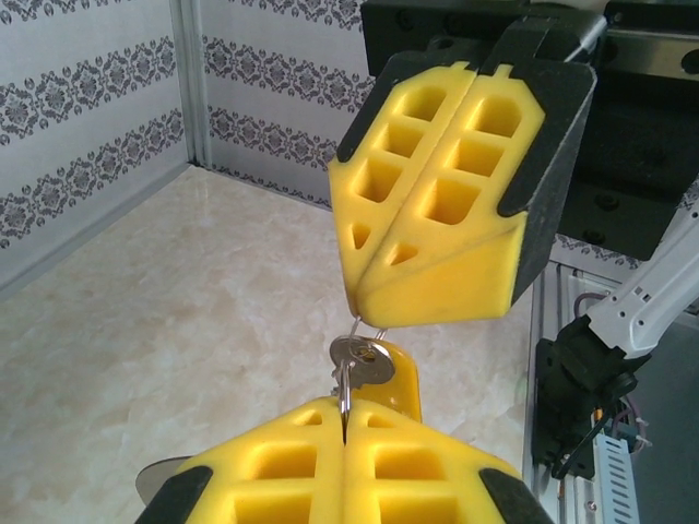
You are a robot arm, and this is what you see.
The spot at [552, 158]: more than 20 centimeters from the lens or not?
No
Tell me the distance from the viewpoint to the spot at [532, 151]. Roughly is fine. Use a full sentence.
The estimated depth of the spot at [532, 151] from the camera is 9 centimeters.
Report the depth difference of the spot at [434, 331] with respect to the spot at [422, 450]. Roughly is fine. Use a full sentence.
The depth of the spot at [434, 331] minus the depth of the spot at [422, 450] comes out to 57 centimeters.
